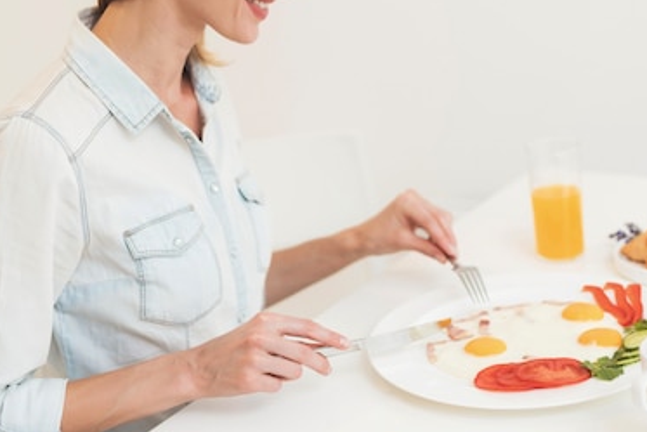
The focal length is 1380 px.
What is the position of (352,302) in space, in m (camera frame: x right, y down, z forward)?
(0.03, 0.09, 1.47)

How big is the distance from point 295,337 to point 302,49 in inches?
54.1

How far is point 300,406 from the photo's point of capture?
1.23 meters

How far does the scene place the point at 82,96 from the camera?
135 centimetres

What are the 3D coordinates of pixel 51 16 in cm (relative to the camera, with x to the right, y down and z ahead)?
(-55, -40, 279)

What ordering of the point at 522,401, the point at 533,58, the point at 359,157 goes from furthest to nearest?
the point at 533,58 → the point at 359,157 → the point at 522,401

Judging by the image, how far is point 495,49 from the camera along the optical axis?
2393mm

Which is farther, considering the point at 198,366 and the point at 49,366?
the point at 49,366

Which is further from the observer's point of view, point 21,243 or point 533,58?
point 533,58

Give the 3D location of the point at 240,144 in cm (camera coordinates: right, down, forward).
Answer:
(-10, -9, 168)

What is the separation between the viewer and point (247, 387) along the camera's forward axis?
1195 millimetres

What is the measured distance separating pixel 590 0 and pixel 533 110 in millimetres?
222

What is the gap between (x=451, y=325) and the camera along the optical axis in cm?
135

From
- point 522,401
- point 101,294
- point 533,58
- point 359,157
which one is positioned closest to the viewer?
point 522,401

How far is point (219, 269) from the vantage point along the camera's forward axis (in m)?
1.45

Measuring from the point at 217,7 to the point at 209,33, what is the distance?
1326 millimetres

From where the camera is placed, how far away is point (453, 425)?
116 centimetres

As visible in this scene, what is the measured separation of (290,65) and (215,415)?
1.44 m

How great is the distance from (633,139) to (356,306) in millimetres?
1012

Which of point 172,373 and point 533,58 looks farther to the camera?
point 533,58

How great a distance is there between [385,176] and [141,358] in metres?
1.20

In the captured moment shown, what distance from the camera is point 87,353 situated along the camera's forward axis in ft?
4.62

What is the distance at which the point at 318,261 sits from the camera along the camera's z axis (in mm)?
1665
